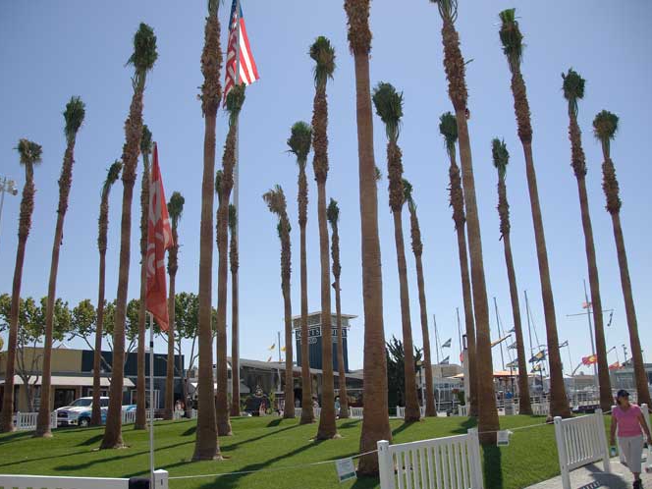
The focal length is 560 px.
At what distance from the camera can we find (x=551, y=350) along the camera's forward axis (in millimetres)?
22459

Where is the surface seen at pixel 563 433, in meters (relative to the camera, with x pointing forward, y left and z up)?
(10.81, -4.55, -3.63)

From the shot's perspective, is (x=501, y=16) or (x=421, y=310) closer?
(x=501, y=16)

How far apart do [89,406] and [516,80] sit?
29546 millimetres

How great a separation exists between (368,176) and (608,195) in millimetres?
20450

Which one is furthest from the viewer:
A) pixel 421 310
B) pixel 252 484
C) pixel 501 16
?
pixel 421 310

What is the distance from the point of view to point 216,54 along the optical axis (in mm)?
18538

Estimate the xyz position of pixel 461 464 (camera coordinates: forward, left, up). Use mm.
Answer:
(8973, -2156, -3524)

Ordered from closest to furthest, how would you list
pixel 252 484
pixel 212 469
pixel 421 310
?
1. pixel 252 484
2. pixel 212 469
3. pixel 421 310

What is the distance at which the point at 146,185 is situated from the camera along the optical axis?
95.5ft

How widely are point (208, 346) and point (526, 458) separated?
8615mm

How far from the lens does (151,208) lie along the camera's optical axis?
9.69m

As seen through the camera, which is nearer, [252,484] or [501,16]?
[252,484]

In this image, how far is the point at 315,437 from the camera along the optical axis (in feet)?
62.8

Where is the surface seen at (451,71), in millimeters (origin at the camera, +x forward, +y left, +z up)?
(19776, -4407, 6106)

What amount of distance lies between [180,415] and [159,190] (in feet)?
105

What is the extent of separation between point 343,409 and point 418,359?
801cm

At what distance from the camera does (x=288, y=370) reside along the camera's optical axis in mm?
30517

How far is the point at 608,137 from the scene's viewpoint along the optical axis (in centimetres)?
2940

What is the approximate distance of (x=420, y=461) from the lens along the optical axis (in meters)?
7.61

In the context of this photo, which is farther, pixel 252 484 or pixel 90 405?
pixel 90 405

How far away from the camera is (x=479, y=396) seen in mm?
15829

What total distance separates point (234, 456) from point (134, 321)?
40.1 meters
